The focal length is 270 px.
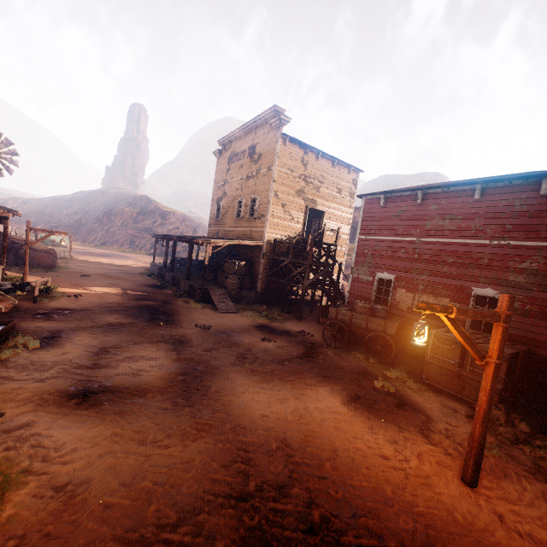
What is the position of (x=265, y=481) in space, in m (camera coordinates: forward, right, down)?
(4.25, -0.13, 3.24)

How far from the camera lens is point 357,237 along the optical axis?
46.6ft

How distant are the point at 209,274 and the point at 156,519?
1686 cm

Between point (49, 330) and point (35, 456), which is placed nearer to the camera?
point (35, 456)

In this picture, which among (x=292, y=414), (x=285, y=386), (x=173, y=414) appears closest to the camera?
(x=173, y=414)

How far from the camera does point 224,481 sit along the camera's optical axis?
4137 millimetres

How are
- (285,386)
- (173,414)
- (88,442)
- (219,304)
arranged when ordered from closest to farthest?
(88,442), (173,414), (285,386), (219,304)

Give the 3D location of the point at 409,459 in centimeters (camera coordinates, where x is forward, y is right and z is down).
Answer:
(525, 261, 357)

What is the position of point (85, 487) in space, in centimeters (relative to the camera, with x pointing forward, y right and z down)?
(372, -255, 291)

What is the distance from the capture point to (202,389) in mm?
6672

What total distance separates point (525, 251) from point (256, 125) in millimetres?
17352

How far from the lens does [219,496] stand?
388 cm

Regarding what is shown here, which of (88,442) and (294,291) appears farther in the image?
(294,291)

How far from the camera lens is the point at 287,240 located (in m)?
18.9

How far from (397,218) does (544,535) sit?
1075 centimetres

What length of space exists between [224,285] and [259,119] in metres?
11.9

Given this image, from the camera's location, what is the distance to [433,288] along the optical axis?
11.0 metres

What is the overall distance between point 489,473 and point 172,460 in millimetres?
5809

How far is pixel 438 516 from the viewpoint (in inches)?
160

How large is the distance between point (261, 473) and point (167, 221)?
59.3 m

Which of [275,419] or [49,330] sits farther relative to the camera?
[49,330]

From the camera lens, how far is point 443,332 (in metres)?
8.84

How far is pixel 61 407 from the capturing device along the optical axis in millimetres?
5285
